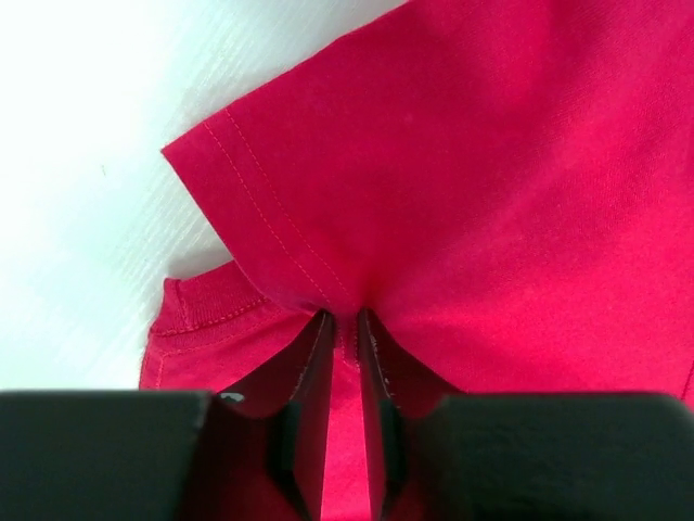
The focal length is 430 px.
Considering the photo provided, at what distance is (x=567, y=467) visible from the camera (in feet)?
0.099

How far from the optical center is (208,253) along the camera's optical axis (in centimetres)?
15.1

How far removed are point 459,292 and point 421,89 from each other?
66 mm

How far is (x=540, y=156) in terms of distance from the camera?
0.128 meters

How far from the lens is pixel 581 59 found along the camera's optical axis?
0.117 meters

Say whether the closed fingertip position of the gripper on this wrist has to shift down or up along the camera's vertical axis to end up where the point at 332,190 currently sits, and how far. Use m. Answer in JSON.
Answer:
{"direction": "up", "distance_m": 0.041}

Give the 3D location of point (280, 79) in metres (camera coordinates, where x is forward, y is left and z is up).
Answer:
(0.125, 0.020, 0.055)

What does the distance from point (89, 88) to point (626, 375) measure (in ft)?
0.705

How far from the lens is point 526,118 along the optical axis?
12.5 centimetres

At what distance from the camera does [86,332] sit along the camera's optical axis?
0.163 meters

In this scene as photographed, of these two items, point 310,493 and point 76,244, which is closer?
point 310,493

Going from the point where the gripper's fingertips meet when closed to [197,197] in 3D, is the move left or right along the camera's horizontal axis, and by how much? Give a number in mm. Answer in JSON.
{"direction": "left", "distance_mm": 48}

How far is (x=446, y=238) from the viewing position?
137 millimetres

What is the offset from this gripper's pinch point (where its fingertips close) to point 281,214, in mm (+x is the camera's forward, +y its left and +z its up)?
(-11, 20, 34)

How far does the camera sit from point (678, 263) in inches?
5.66

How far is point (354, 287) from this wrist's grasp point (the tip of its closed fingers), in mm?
12

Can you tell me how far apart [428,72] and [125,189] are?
105 millimetres

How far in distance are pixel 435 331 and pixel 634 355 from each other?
0.079m

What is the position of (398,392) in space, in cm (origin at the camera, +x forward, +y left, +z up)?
(7.8, -0.9, -2.3)

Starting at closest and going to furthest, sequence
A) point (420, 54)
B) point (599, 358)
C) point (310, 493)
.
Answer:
point (310, 493) → point (420, 54) → point (599, 358)

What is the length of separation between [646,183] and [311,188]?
106mm

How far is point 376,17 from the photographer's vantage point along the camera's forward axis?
11.9cm

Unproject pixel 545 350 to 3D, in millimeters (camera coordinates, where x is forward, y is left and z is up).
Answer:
(158, -74, -31)

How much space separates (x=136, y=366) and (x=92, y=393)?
0.498ft

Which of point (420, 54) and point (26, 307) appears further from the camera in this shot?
point (26, 307)

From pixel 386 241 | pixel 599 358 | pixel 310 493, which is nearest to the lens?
pixel 310 493

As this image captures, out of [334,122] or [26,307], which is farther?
[26,307]
